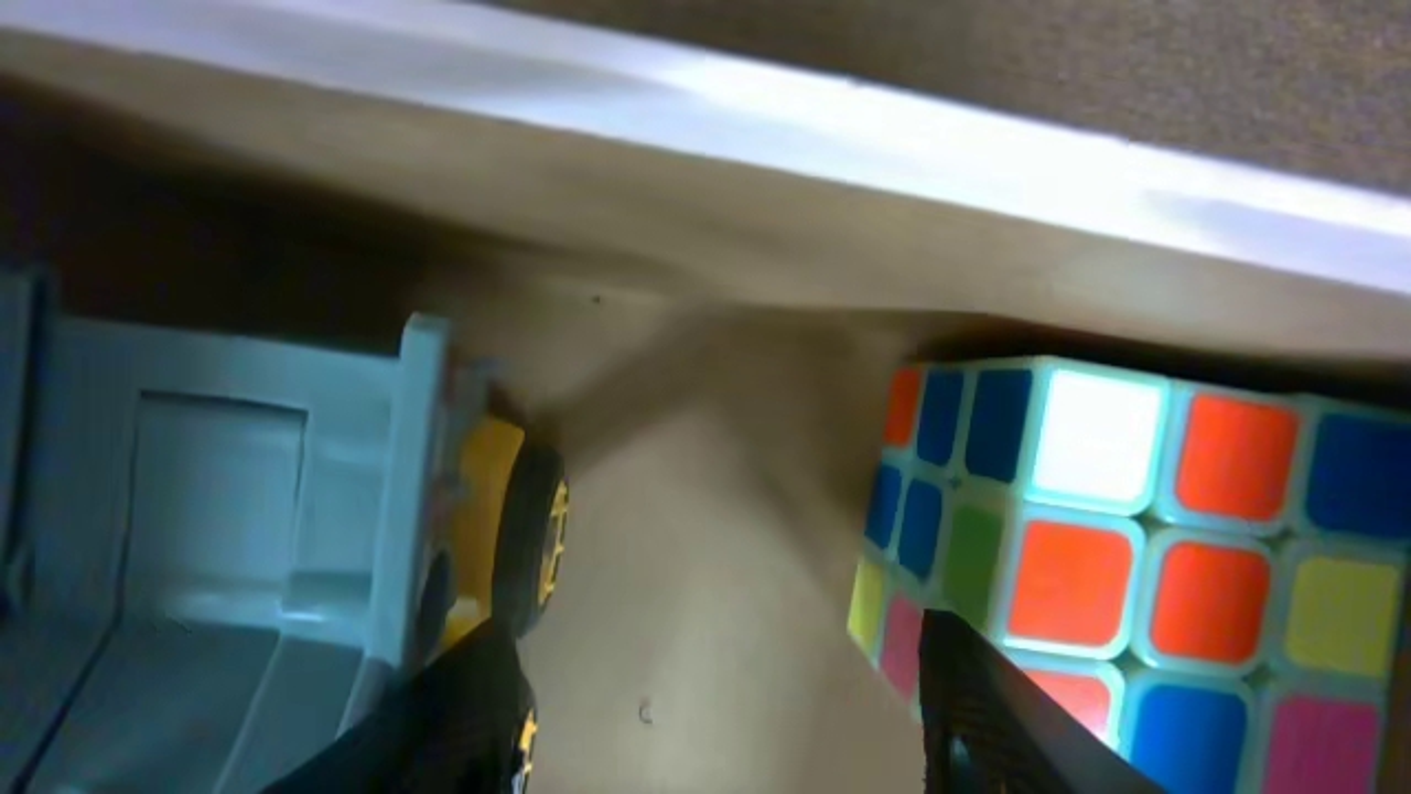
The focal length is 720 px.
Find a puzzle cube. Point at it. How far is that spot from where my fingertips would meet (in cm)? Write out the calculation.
Where the fingertips would meet: at (697, 657), depth ~ 9.5 cm
Puzzle cube: at (1065, 420), depth ~ 9.3 cm
Ahead = object depth - fingertip depth = 9.3 - 9.5 = -0.2 cm
Right of the fingertips ~ 4.8 cm
Down from the fingertips ~ -3.1 cm
Straight-line distance = sqrt(ahead**2 + right**2 + down**2) = sqrt((-0.2)**2 + 4.8**2 + (-3.1)**2) = 5.7 cm
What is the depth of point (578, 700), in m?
0.15
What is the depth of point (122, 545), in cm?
8.8
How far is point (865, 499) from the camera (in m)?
0.15
